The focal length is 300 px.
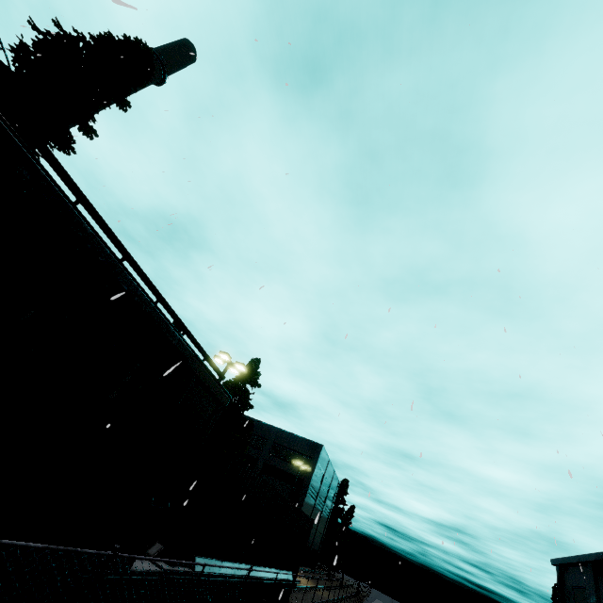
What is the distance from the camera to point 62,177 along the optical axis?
381 cm

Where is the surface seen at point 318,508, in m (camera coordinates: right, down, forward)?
(3.07, 36.46, 53.16)

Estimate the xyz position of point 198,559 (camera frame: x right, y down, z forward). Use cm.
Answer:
(-263, 656, 768)

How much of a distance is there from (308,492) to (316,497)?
22.7 feet

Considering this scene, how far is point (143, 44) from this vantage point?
1427cm

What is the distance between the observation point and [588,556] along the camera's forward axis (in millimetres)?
38125

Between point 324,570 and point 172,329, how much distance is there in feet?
290

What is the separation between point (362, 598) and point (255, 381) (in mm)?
44048

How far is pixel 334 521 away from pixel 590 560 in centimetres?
5179

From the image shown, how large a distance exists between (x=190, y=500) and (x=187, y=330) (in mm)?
4764

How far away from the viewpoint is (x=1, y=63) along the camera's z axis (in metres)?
10.9

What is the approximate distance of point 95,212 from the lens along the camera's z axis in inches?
166

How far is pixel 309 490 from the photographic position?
45.8 metres

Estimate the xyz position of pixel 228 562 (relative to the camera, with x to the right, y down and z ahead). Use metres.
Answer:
(-2.20, 7.86, 9.09)

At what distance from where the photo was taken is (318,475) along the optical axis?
4984 centimetres

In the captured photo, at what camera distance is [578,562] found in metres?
40.4

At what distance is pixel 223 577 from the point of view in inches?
341
